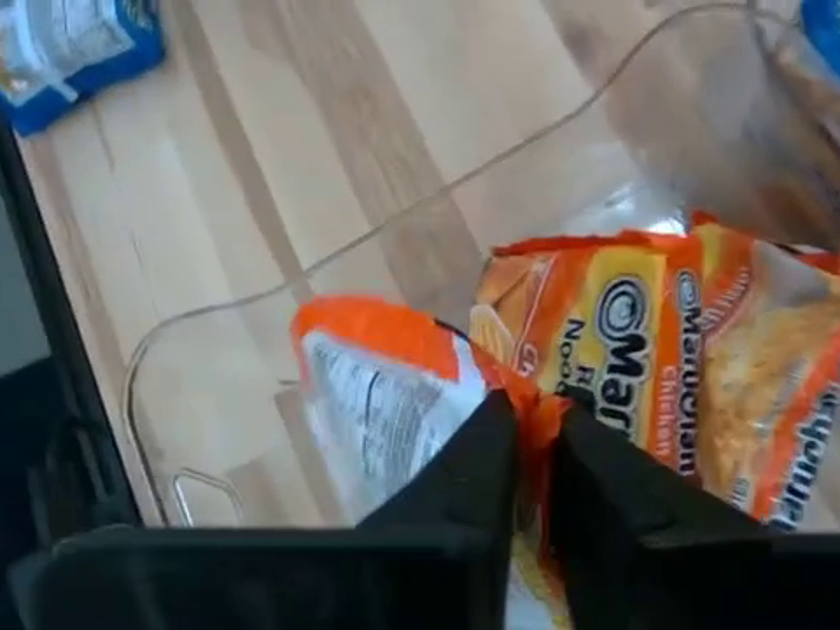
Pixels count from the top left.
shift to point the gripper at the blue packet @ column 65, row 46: 0.255 m left, 0.091 m up
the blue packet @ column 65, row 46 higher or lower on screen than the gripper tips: higher
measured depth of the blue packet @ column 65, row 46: 0.330 m
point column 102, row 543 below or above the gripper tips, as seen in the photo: below
